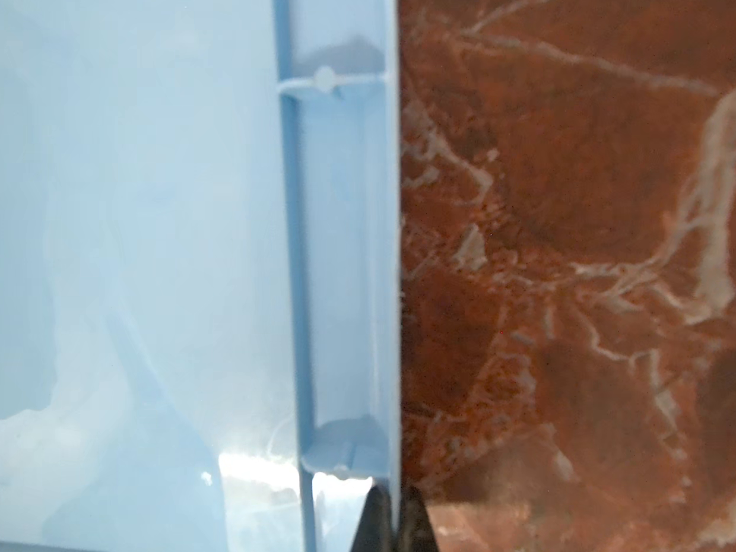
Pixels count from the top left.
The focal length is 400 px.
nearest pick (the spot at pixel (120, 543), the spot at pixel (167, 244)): the spot at pixel (167, 244)
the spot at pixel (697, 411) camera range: 84 millimeters
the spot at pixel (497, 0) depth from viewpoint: 76 millimeters
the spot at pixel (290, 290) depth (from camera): 90 millimeters
